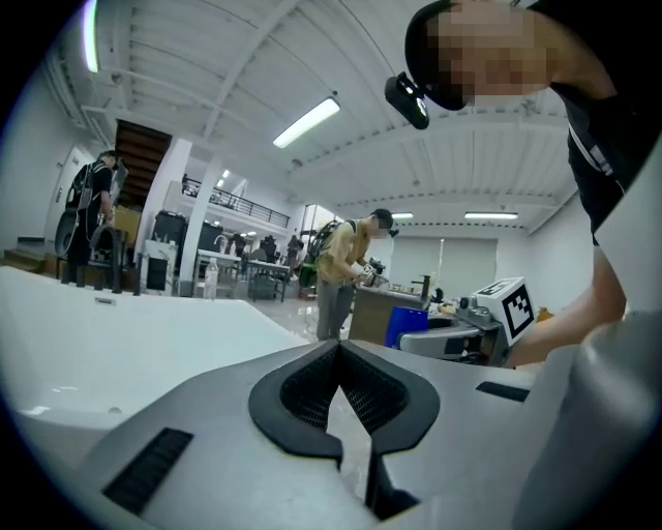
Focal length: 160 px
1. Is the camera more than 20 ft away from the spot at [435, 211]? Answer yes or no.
No.
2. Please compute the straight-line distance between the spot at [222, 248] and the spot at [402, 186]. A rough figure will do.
13 ft.
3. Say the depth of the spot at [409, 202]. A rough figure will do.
11 ft.
